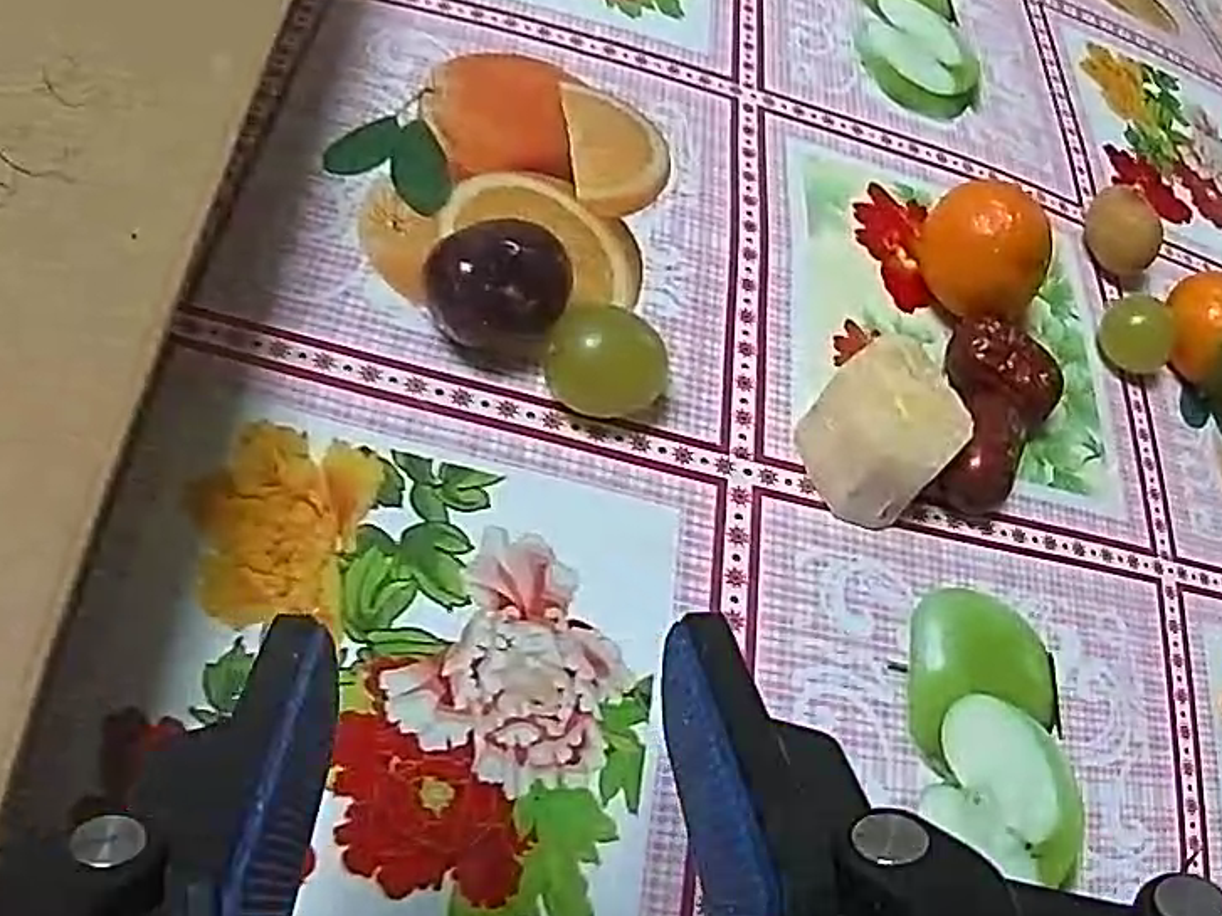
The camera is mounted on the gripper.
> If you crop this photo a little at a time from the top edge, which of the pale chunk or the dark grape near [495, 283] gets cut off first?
The dark grape
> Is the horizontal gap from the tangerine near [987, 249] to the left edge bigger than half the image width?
Yes
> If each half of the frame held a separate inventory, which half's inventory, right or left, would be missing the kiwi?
Left
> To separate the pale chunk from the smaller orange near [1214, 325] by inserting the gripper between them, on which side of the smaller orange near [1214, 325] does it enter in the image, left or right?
Left
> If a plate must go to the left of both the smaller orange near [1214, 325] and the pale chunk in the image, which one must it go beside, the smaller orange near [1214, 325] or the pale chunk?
The pale chunk
